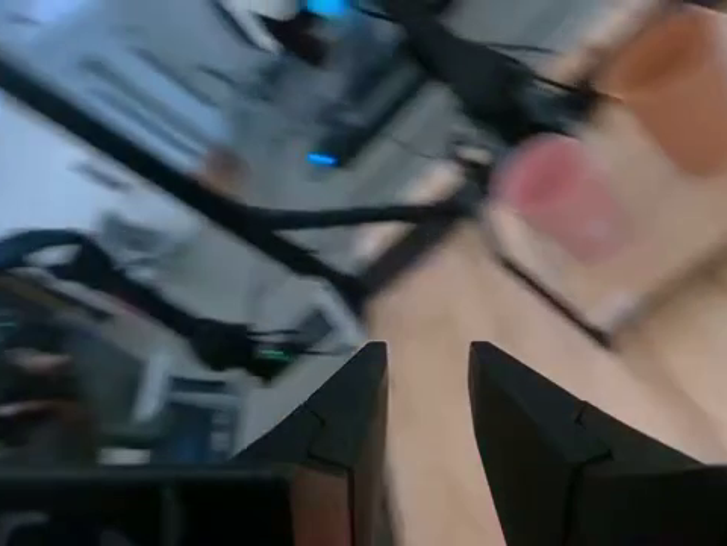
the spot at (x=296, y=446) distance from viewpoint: 6.2 centimetres.
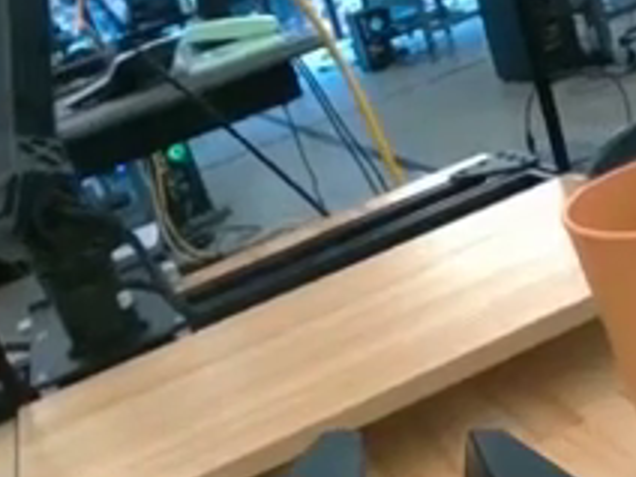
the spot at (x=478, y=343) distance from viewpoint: 47.1 centimetres.
